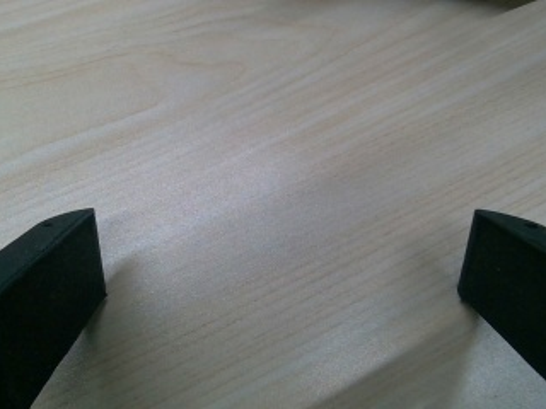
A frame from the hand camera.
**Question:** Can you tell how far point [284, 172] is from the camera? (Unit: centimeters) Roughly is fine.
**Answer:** 16 centimetres

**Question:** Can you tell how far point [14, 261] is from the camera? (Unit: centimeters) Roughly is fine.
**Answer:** 7 centimetres

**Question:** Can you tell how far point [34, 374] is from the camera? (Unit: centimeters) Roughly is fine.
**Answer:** 7 centimetres

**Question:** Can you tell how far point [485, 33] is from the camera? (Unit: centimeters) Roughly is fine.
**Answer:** 21 centimetres

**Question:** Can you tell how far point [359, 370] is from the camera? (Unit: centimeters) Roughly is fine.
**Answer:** 12 centimetres

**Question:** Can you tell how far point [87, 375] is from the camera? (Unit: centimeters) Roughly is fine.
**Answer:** 10 centimetres

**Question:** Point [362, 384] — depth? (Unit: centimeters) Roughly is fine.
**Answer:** 12 centimetres

